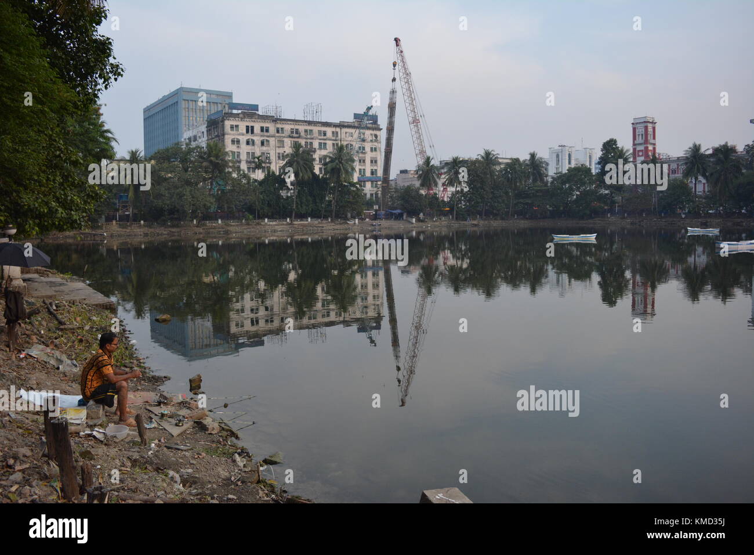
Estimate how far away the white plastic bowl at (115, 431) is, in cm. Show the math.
Edge pixels: (105, 432), (128, 432)
Physical span ≈ 34.6 cm
Apparent span = 128 − 105 = 23 px
Focal length ≈ 600 px
Depth = focal length × physical span / apparent span = 600 × 34.6 / 23 = 902.6 cm
